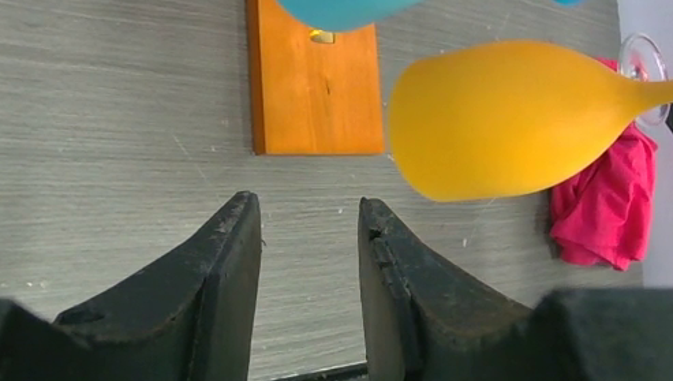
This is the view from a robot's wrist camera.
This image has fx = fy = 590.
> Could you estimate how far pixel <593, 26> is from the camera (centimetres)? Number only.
78.1
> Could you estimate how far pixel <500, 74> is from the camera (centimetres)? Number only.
26.7
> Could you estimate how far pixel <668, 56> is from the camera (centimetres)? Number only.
81.3
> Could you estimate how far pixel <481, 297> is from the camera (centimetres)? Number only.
8.7
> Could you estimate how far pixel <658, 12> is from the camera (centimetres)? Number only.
81.9
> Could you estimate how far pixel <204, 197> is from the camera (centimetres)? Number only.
43.1
